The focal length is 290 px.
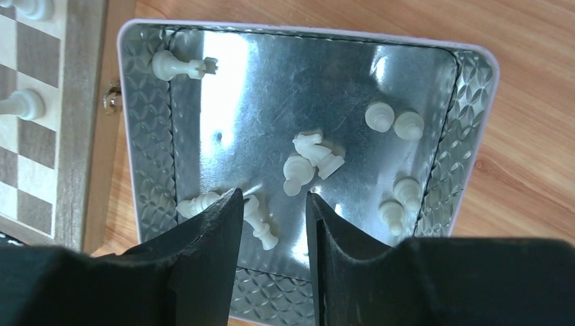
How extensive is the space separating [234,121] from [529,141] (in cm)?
17.3

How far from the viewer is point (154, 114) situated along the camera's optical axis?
0.18 m

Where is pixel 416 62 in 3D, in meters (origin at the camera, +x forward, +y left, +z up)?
(0.158, -0.072, 0.054)

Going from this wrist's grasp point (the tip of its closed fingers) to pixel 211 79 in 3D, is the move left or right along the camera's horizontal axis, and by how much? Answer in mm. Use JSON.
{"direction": "left", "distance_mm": 40}

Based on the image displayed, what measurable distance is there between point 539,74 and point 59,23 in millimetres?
268

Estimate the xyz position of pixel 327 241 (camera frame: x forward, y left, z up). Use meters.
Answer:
(0.083, -0.012, -0.023)

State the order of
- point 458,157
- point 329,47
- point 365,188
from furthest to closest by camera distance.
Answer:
point 365,188
point 329,47
point 458,157

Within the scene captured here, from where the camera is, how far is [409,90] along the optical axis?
16.4cm

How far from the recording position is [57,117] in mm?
191

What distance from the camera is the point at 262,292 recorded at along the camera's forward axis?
206 mm

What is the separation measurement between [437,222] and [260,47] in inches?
5.51

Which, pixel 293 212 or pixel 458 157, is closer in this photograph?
pixel 458 157

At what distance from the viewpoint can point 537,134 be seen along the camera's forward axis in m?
0.16

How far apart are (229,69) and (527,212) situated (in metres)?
0.20

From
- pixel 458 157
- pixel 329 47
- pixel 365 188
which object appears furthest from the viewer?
pixel 365 188

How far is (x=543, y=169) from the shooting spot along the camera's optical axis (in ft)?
0.55

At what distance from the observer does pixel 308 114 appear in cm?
18.0

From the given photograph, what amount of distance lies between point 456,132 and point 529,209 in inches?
3.16

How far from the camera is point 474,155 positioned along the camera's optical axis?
0.409 feet

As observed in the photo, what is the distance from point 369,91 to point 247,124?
78 mm

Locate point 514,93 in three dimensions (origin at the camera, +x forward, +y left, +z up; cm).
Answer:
(15.6, -12.5, 3.7)

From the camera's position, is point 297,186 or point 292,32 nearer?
point 292,32

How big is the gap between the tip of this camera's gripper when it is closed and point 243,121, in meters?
0.06

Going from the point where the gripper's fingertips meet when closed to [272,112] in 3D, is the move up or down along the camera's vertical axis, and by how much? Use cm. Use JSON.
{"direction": "up", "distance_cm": 4.9}

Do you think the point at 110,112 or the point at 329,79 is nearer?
the point at 329,79

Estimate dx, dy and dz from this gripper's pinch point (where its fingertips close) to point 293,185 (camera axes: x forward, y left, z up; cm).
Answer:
(3.9, -1.1, 0.3)

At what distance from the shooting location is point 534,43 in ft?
0.48
